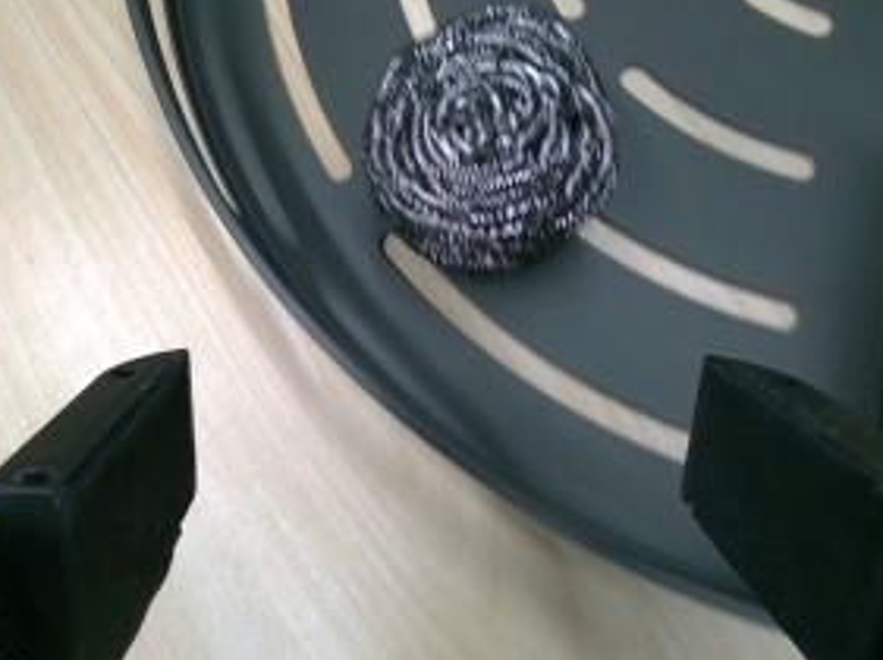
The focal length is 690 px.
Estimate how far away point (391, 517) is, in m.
0.182
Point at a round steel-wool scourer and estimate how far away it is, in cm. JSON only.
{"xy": [491, 117], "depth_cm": 15.1}
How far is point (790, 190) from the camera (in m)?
0.178
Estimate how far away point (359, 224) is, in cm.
19.4
